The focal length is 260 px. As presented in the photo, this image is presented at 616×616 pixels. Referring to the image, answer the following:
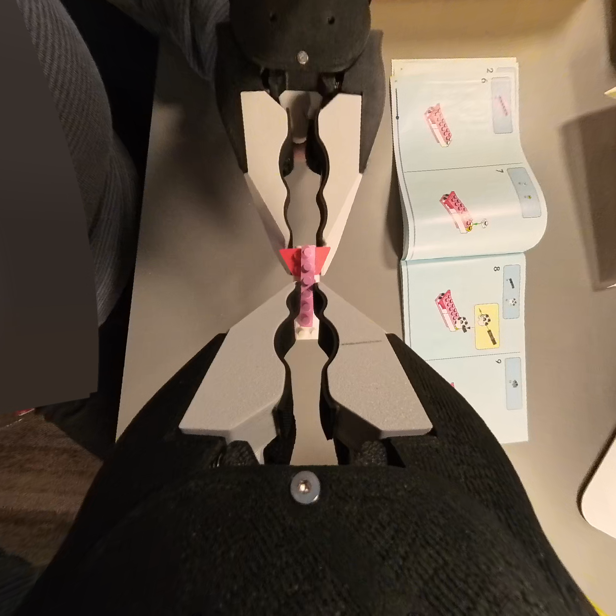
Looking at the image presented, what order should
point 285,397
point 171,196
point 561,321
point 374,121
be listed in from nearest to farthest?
point 285,397 → point 374,121 → point 171,196 → point 561,321

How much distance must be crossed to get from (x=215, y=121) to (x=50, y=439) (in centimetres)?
121.6

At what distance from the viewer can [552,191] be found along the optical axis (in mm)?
261

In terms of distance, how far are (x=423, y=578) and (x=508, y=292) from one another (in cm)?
29.5

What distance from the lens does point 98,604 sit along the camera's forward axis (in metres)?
0.038

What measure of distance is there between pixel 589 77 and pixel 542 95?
0.051 meters

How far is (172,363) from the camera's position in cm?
25.2

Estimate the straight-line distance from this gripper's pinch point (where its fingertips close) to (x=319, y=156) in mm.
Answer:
80

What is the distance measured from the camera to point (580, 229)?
26.5cm

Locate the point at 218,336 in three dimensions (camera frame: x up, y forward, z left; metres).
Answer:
(-0.010, 0.096, 0.033)

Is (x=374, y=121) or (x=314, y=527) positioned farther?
(x=374, y=121)

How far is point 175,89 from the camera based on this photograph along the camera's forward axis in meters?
0.240

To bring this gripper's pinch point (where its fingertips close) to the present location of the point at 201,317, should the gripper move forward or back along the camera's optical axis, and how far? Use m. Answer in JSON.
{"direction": "forward", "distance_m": 0.098}

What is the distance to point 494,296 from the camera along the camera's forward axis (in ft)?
0.859

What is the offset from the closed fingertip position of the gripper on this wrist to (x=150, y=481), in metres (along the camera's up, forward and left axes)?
(-0.050, -0.099, 0.033)

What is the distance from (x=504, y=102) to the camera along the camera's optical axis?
0.255 metres

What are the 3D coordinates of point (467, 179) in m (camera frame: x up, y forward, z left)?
(0.121, 0.243, -0.150)

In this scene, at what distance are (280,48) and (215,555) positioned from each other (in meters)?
0.197

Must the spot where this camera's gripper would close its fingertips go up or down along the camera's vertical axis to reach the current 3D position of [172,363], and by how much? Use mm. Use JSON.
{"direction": "down", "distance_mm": 68}

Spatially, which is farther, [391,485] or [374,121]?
[374,121]

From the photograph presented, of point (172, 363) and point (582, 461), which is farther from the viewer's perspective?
point (582, 461)

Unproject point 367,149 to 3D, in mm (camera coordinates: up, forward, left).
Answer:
(92, 150, -34)

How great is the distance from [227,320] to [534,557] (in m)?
0.241

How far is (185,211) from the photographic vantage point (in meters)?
0.246

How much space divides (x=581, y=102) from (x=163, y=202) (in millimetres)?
424

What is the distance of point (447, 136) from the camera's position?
25.3 centimetres

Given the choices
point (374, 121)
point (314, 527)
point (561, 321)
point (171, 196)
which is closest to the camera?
point (314, 527)
